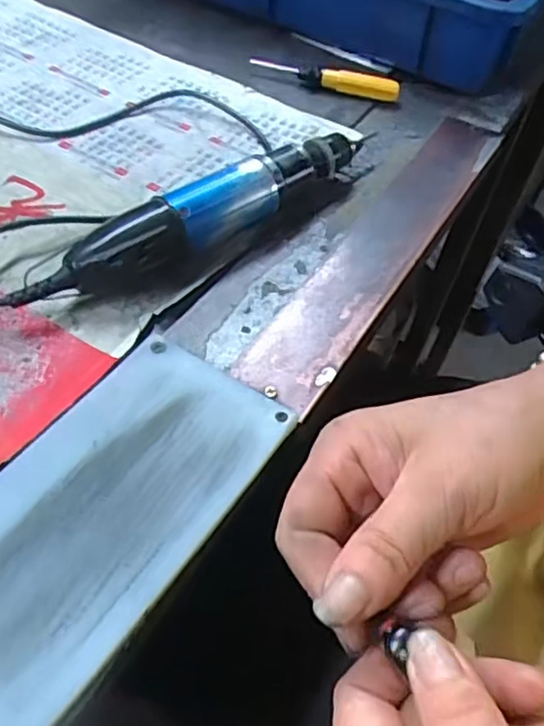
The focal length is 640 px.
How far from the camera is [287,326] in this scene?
1.192 ft

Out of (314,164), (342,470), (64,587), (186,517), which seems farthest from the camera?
(314,164)

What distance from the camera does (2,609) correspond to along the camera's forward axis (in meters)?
0.248

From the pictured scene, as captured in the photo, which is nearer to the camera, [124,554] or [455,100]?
[124,554]

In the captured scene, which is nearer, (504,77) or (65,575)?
(65,575)

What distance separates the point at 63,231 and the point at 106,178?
6.8cm

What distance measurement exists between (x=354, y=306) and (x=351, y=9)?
0.312 meters

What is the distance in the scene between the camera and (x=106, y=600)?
0.256 metres

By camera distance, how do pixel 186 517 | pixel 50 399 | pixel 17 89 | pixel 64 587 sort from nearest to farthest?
pixel 64 587, pixel 186 517, pixel 50 399, pixel 17 89

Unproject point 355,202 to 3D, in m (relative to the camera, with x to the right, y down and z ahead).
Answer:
(0.058, -0.111, 0.445)

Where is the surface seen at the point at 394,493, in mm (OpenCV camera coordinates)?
(42, 45, 215)

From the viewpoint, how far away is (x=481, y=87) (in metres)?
0.538

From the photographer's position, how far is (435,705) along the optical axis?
0.585ft

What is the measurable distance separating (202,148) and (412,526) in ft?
1.165

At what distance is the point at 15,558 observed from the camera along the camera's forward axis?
0.262 m

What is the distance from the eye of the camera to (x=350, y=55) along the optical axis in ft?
1.895

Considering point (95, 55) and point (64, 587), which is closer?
point (64, 587)

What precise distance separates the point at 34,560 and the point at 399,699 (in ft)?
0.504

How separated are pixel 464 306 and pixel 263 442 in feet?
2.857

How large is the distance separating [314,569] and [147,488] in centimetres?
10.3

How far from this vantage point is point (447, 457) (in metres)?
0.213

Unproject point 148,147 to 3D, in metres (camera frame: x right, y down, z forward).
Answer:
(-0.091, -0.158, 0.473)

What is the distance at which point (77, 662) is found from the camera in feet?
0.796
